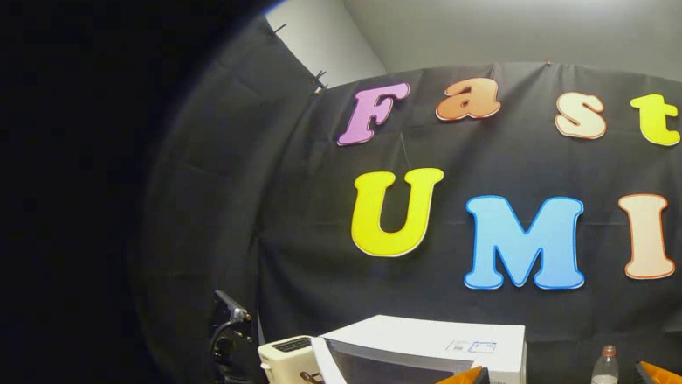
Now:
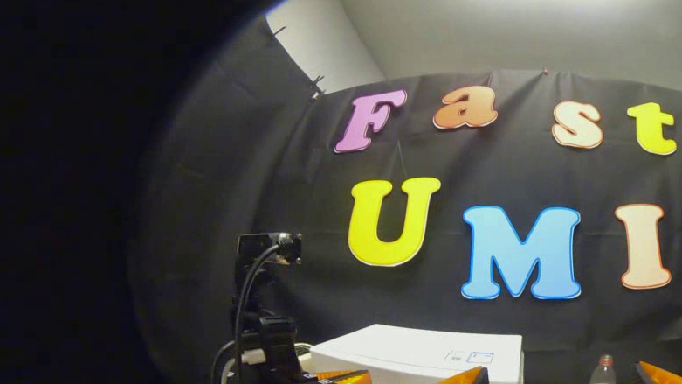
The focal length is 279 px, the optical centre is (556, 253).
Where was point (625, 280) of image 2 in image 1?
[629, 270]
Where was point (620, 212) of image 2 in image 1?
[623, 202]
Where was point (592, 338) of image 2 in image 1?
[595, 329]
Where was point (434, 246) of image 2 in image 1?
[437, 236]
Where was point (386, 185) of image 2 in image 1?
[389, 177]
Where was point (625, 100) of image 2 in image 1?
[629, 91]
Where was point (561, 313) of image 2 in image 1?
[564, 303]
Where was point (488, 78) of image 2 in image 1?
[491, 70]
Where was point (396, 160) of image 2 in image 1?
[398, 152]
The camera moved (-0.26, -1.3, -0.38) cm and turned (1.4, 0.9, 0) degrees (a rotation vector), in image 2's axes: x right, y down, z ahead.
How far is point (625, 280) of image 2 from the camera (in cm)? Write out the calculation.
Same point in image 1: (629, 270)
Lens distortion: small
Without the rotation = (629, 270) rotated by (-1.4, -0.9, 0) degrees = (624, 277)
Parallax in y = 277 - 280 = -3 px, too small to triangulate
Depth ≈ 82.4 cm
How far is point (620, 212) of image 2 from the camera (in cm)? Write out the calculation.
Same point in image 1: (623, 202)
Lens distortion: too large to triangulate
Depth ≈ 86.2 cm
